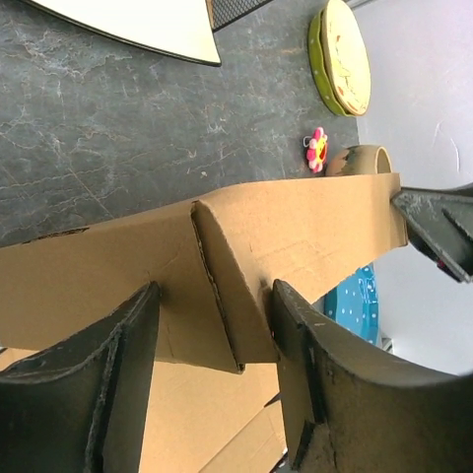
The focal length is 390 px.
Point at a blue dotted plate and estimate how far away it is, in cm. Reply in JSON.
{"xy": [352, 304], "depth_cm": 65.7}
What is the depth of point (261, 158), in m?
0.494
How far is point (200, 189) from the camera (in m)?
0.398
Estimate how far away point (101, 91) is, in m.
0.313
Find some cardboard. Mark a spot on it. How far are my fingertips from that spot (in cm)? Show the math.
Where the fingertips would meet: pixel (214, 286), depth ≈ 14.9 cm
Cardboard: pixel (216, 248), depth ≈ 13.2 cm
Ahead = object depth − fingertip depth = 13.2 − 14.9 = -1.7 cm
Right of the fingertips ≈ 0.1 cm
Down from the fingertips ≈ -1.5 cm
Distance = √(ahead² + right² + down²) = √((-1.7)² + 0.1² + (-1.5)²) = 2.3 cm
